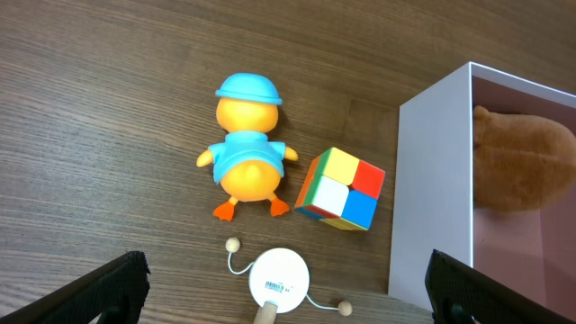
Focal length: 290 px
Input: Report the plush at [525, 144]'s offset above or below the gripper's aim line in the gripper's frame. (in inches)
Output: 1.0 in down
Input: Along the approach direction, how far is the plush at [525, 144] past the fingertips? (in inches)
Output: 6.4 in
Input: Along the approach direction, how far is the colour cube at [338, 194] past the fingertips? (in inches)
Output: 4.6 in
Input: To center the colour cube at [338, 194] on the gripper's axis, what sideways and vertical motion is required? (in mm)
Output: 39 mm right, 47 mm down
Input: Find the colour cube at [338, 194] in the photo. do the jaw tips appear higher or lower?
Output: lower
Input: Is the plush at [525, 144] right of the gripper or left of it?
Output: right
